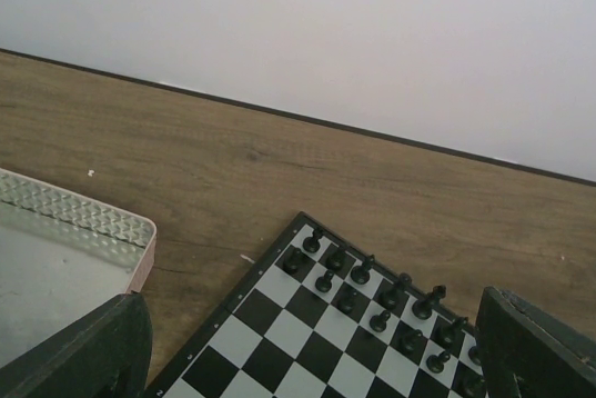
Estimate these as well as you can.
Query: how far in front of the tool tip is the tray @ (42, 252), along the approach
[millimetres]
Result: 224
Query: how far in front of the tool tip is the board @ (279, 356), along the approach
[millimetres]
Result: 179
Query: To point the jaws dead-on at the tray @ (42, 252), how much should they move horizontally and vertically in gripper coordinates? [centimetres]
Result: left by 22.7, then down by 15.2
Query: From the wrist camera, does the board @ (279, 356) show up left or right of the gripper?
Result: left
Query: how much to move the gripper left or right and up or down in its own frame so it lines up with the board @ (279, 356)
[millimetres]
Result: left by 27, then down by 220
